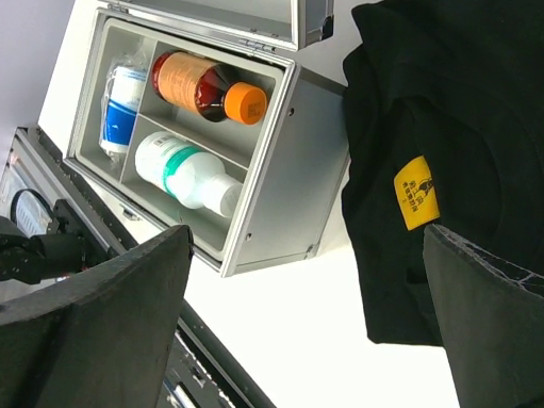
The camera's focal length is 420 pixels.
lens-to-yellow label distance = 11.5 inches
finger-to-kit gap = 6.0 inches
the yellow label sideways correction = 3.0 inches right
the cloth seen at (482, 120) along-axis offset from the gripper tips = 5.1 inches
